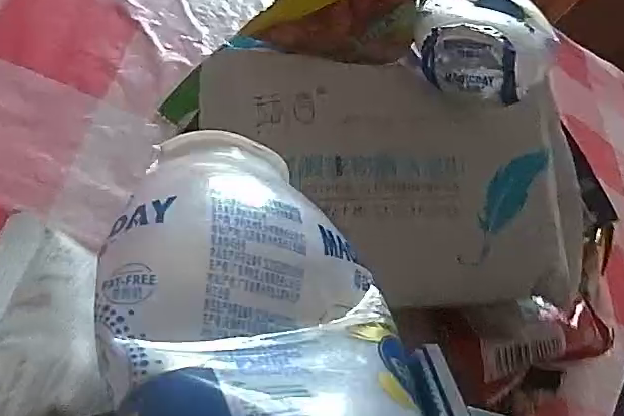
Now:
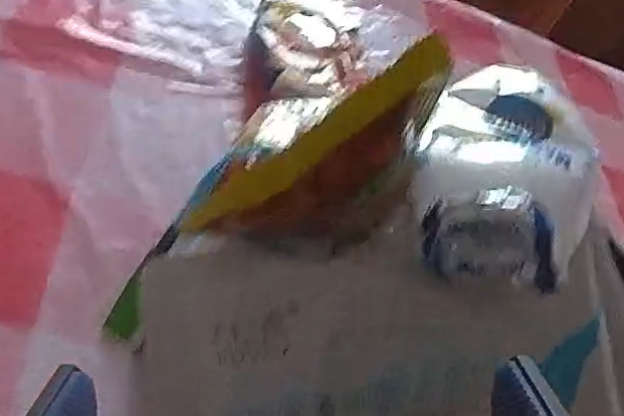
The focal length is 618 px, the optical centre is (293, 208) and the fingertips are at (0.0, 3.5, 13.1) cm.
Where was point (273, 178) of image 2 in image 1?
out of view
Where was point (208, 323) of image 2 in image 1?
[252, 93]
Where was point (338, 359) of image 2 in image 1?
[349, 133]
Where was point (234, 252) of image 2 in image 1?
[276, 54]
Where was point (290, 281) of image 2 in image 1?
[319, 74]
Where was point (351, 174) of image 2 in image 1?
[374, 7]
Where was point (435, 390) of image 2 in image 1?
[421, 168]
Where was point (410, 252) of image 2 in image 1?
[411, 72]
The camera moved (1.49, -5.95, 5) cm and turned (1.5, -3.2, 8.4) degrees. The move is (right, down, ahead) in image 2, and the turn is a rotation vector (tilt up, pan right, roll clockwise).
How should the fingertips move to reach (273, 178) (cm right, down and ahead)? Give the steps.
Same point in image 1: out of view, so can't triangulate
Depth by eye: about 14.8 cm
Right of the camera = (x - centre x) * depth / focal length = (273 - 293) * 14.8 / 618 = -0.5 cm
Down from the camera = (y - centre y) * depth / focal length = (178 - 208) * 14.8 / 618 = -0.7 cm
From the fingertips = (right, down, depth) - fingertips = (-0.5, -0.7, 14.8) - (0.0, 3.5, 13.1) = (-0.5, -4.2, 1.7) cm
Between the fingers? no
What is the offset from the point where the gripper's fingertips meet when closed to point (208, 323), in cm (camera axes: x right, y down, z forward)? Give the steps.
Same point in image 1: (252, 93)
Lens distortion: small
Corrected for the turn = (252, 93) rotated by (-1.5, 3.2, -8.4) degrees = (272, 115)
Parallax in y = 115 - 323 = -208 px
Pixels from centre = 115 - 208 = -93 px
Depth = (focal length * move down - pixels from centre * move ahead) / parallax = (618 * (-5.95) - (-93) * 5) / (-208) = (-3677.1 - (-465)) / (-208) = -3212.1 / (-208) = 15.4 cm
Right of the camera = (x - centre x) * depth / focal length = (208 - 293) * 15.4 / 618 = -2.1 cm
Down from the camera = (y - centre y) * depth / focal length = (323 - 208) * 15.4 / 618 = 2.9 cm
From the fingertips = (right, down, depth) - fingertips = (-2.1, 2.9, 15.4) - (0.0, 3.5, 13.1) = (-2.1, -0.6, 2.3) cm
Between the fingers? no
